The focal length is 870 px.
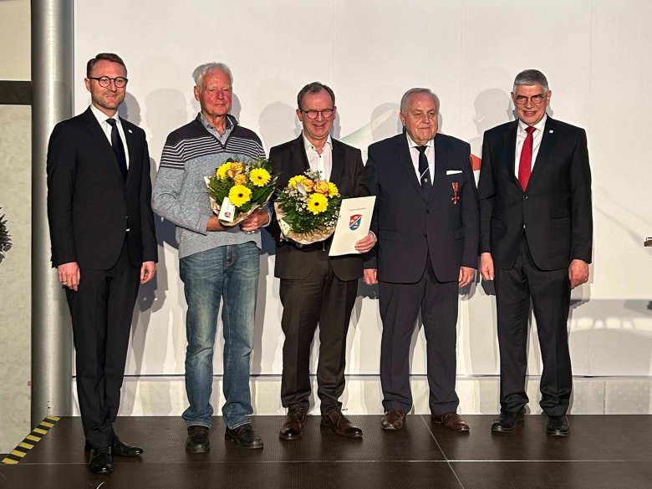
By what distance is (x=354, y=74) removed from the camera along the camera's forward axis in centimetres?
586

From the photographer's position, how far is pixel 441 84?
588cm

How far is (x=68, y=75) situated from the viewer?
5629mm

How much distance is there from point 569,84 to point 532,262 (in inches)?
55.9

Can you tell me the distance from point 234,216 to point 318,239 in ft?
1.72

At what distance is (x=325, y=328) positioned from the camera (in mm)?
5168

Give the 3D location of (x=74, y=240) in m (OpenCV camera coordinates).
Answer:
(-1.31, -0.02, 4.54)

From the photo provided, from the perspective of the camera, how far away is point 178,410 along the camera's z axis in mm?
5734

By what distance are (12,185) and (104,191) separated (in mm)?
1563

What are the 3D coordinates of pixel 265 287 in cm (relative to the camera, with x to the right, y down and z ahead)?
(-42, 29, 593)

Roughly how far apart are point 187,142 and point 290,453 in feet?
5.93

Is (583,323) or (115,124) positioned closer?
(115,124)

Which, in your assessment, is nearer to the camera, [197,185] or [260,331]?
[197,185]

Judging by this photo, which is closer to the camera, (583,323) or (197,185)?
(197,185)

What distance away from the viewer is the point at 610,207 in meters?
5.94

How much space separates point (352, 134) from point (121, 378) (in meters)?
2.28

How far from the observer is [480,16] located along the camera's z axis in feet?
19.2

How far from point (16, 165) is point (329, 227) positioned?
2.39 meters

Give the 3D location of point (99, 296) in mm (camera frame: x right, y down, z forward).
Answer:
(-1190, 273, 4559)

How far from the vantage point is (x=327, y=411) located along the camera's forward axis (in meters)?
5.21

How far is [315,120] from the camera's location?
4.97 m
